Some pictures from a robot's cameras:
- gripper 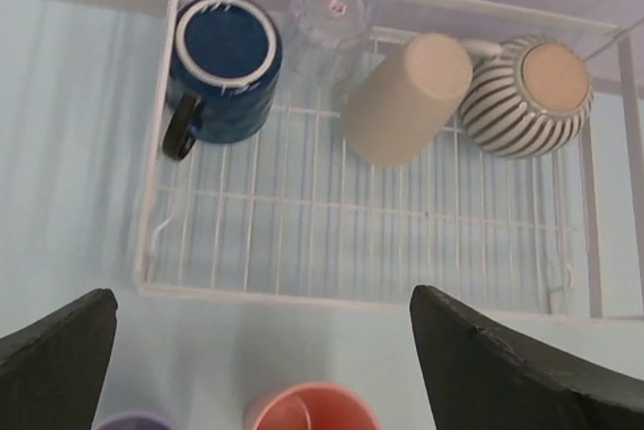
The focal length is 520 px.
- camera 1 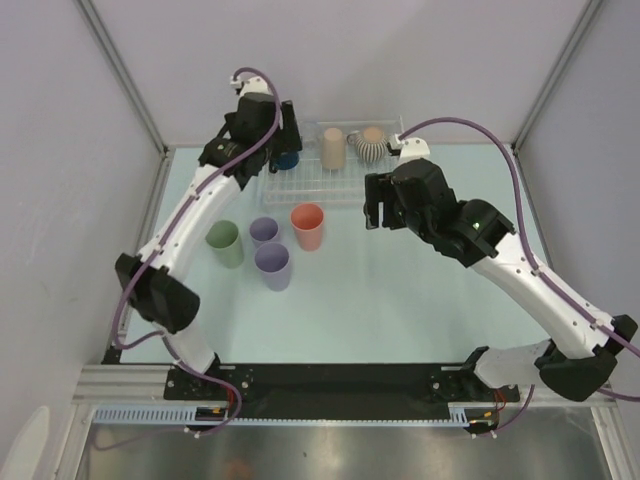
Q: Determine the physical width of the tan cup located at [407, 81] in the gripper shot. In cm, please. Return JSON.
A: {"value_cm": 6.7}
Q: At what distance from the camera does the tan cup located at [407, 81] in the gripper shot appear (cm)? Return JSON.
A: {"value_cm": 35.9}
